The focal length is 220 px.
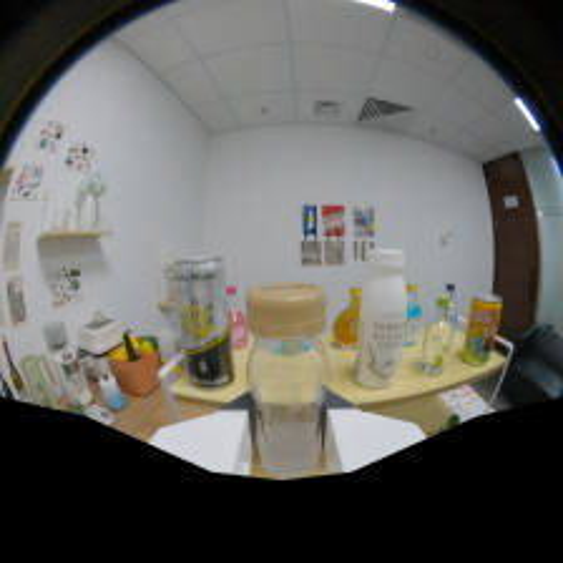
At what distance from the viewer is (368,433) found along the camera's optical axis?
0.065m

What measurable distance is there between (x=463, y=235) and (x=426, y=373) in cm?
258.6

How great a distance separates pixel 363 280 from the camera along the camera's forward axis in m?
1.990

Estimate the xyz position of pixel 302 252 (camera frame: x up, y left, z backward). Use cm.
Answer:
(28.1, -19.5, -200.6)

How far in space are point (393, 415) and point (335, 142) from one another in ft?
7.454

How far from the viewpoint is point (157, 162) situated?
113.9cm

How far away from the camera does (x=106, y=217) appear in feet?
2.588

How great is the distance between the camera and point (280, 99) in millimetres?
1394

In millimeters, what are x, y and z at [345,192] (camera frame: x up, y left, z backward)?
(860, -604, -1894)

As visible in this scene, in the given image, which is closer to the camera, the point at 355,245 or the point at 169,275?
the point at 169,275

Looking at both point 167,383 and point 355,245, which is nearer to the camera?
point 167,383

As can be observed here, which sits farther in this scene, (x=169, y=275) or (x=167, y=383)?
(x=169, y=275)

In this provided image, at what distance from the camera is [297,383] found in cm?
8.9

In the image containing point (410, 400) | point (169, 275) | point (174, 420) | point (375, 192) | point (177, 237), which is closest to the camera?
point (410, 400)

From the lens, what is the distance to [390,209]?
1.873 metres

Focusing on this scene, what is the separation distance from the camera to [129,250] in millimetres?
1002

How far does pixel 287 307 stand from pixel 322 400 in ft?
0.181

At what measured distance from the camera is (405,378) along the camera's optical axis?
0.214 m

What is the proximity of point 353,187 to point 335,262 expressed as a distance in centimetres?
75.7

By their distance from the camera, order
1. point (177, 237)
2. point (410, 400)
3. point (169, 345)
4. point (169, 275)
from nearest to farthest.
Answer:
point (410, 400), point (169, 345), point (169, 275), point (177, 237)

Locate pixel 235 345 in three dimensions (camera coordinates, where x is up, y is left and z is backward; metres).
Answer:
(-0.096, 0.071, -0.321)

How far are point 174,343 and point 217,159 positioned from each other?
198.1 centimetres

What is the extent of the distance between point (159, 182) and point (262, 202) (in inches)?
39.54
